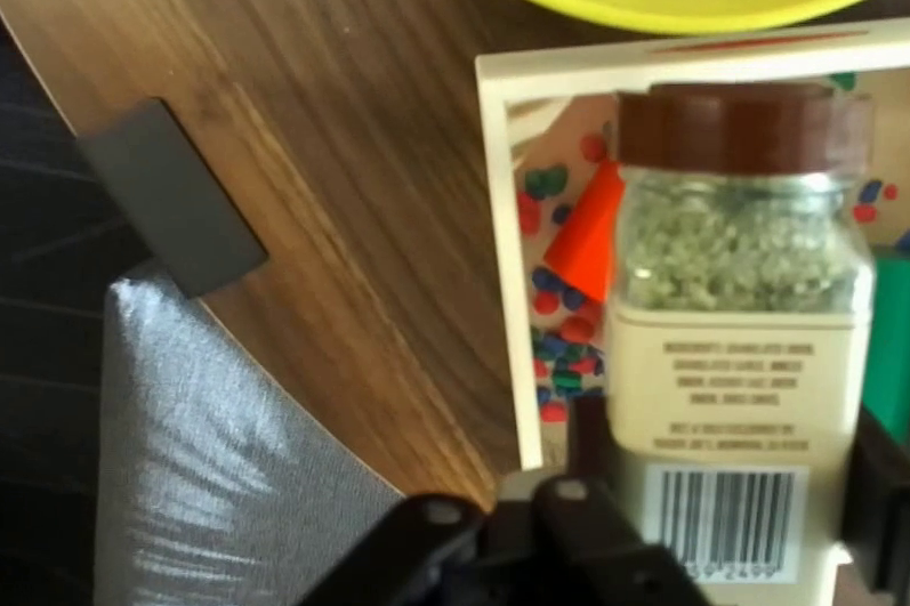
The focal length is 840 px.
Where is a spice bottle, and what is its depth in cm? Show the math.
Pixel: (738, 323)
Endpoints: (608, 347), (864, 362)
Size in pixels = √((864 - 608)² + (362 - 347)²) = 256 px
Physical size ≈ 4.2 cm
Distance = focal length × physical size / size in pixels = 840 × 4.2 / 256 = 13.8 cm
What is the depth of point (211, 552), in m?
1.033
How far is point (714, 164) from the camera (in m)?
0.128
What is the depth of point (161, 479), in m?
0.989
